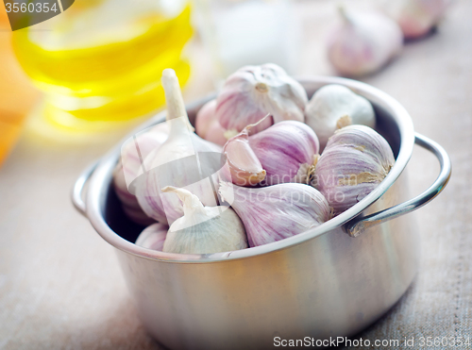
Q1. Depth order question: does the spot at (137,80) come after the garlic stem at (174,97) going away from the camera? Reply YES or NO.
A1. YES

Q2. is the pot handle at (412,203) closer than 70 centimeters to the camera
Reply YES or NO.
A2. YES

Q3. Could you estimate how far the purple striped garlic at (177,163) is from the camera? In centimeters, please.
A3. 33.4

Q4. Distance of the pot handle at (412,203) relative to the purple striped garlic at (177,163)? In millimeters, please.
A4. 111

